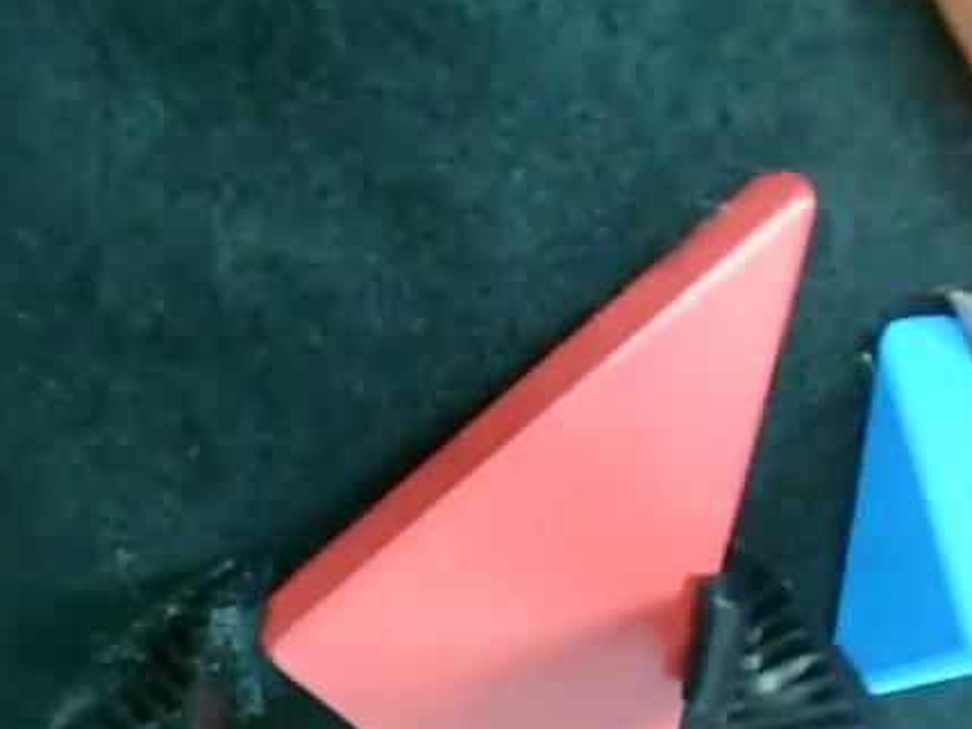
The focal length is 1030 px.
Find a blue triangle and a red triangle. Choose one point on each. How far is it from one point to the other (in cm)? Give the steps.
Blue triangle: at (939, 509), depth: about 11.5 cm
Red triangle: at (564, 577), depth: about 11.6 cm
Gap in the image plane: about 4.2 cm
Depth gap = 11.6 - 11.5 = 0.1 cm
Distance = sqrt(gap in the image plane^2 + depth gap^2) = sqrt(4.2^2 + 0.1^2) = 4.2 cm
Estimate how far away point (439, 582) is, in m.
0.114
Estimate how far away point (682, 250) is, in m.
0.110
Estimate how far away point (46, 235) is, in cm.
10.6
